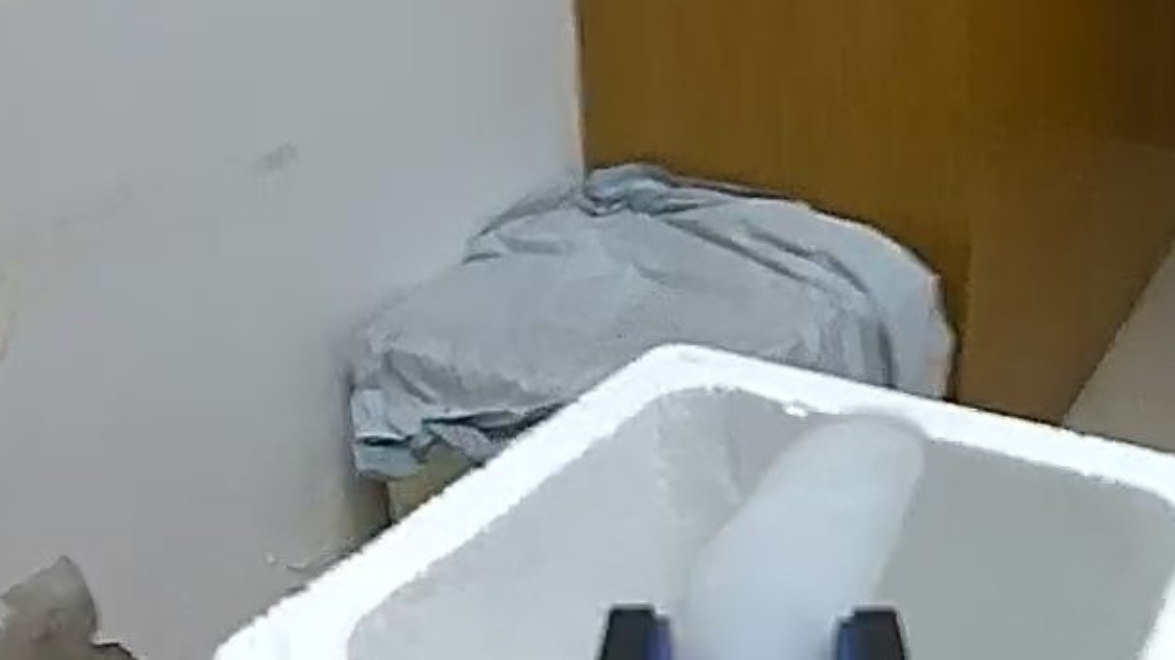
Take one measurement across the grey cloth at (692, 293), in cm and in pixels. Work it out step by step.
Real span ~ 68.6 cm
Opposite edges: (357, 344), (917, 259)
Apparent span = sqrt((917 - 357)**2 + (344 - 259)**2) = 566 px
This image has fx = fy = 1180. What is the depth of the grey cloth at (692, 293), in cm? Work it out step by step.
Distance from the camera = focal length * real span / apparent span = 1180 * 68.6 / 566 = 143.0 cm
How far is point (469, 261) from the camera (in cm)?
151.3
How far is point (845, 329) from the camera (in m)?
1.347
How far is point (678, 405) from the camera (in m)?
0.323
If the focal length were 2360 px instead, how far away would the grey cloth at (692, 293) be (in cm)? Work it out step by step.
Distance from the camera = focal length * real span / apparent span = 2360 * 68.6 / 566 = 286.0 cm
